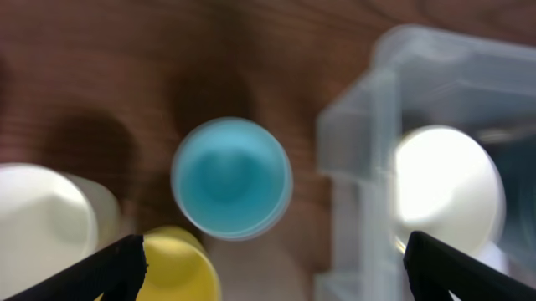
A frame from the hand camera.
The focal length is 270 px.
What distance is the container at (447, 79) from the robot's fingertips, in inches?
About 7.7 in
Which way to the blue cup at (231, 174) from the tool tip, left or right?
Left
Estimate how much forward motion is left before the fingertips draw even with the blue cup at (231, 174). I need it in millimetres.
About 153 mm
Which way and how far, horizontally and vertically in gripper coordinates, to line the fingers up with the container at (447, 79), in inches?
Right by 5.3 in, then up by 1.2 in
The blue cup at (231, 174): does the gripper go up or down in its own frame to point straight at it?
Down
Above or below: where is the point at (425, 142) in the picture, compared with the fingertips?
Above
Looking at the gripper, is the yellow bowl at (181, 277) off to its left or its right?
Left
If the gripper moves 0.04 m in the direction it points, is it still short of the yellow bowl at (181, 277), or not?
Yes
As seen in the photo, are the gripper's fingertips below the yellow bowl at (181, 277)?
No
